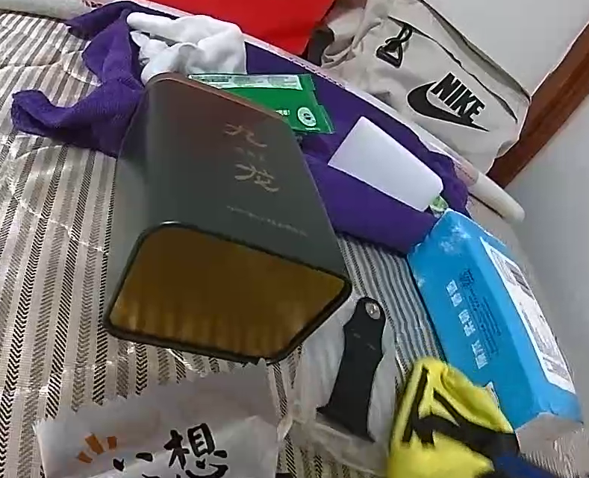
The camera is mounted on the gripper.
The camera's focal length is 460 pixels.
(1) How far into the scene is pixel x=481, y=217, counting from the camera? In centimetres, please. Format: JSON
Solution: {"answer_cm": 60.7}
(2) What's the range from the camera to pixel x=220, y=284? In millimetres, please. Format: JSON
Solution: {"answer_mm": 154}
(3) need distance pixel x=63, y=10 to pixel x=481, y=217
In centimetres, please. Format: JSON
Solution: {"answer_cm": 54.7}
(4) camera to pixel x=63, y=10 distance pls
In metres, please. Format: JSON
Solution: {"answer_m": 0.343}
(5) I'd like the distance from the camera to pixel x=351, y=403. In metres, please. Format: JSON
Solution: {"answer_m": 0.207}
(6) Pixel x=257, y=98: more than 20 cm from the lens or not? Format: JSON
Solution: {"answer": true}
